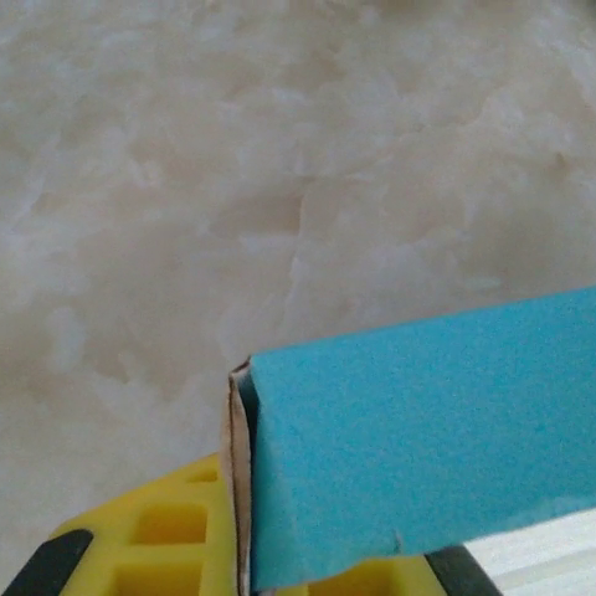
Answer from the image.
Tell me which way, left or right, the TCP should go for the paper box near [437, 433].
right
